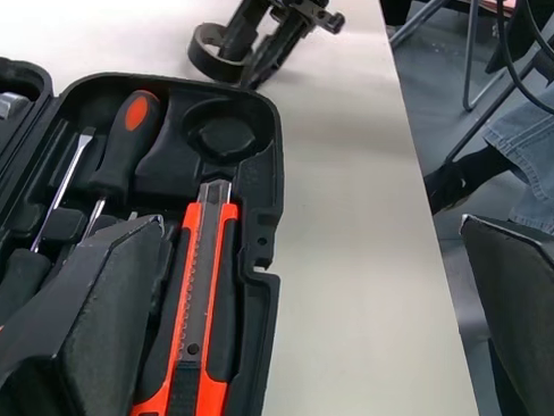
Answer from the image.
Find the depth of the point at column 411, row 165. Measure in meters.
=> 0.31 meters
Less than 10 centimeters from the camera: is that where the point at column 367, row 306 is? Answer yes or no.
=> No
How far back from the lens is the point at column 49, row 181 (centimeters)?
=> 25 centimeters
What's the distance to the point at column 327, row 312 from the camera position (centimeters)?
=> 24 centimeters
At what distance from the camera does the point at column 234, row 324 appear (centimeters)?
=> 20 centimeters
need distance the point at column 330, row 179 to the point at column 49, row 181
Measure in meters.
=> 0.17 meters
